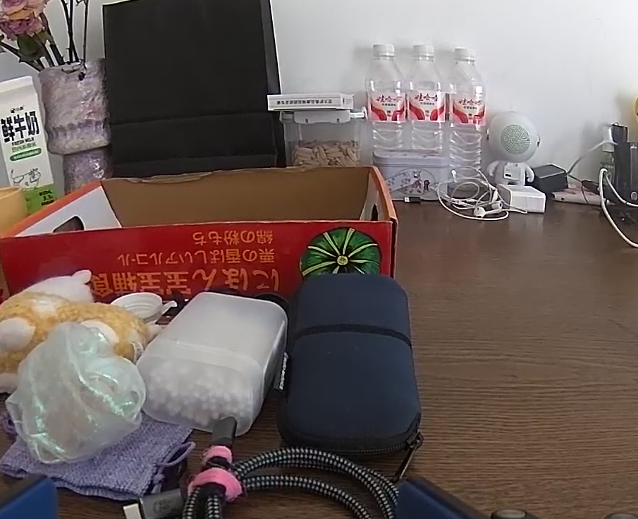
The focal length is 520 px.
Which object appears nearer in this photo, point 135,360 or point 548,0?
point 135,360

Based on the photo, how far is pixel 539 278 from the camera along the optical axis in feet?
1.54

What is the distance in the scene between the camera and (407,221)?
2.076ft

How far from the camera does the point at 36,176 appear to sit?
73.1 cm

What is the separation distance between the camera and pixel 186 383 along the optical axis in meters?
0.25

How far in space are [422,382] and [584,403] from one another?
0.10 metres

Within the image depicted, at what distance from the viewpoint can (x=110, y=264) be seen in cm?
38.6

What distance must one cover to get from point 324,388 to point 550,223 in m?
0.52

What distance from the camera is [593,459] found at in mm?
236

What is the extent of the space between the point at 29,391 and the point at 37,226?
28.9 cm

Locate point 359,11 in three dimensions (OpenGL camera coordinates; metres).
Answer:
(0.078, 0.398, -0.775)

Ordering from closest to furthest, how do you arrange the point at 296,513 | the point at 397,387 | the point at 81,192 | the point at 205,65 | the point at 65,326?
1. the point at 296,513
2. the point at 65,326
3. the point at 397,387
4. the point at 81,192
5. the point at 205,65

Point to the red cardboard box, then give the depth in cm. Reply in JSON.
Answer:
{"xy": [200, 264], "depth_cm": 38.5}

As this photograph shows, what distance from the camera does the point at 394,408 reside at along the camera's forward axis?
24.0 cm

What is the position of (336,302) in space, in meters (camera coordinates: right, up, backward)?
(0.010, -0.025, -0.311)

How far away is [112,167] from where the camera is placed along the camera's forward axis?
80.0 cm

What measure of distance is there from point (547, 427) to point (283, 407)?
14.9 centimetres
